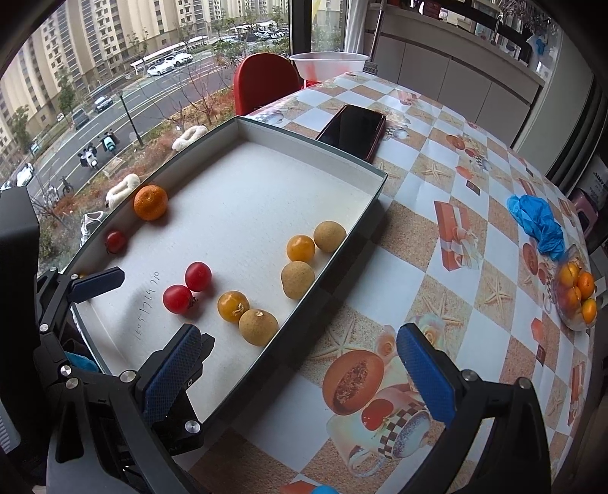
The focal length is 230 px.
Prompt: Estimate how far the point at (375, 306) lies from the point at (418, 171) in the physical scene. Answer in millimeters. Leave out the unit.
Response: 200

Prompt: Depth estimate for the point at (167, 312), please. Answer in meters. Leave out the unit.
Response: 0.171

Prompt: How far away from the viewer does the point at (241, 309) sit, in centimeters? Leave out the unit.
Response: 15.7

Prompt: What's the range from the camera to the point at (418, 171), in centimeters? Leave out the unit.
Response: 26.5

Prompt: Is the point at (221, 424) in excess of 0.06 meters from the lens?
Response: Yep

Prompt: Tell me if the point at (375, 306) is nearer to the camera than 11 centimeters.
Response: Nope

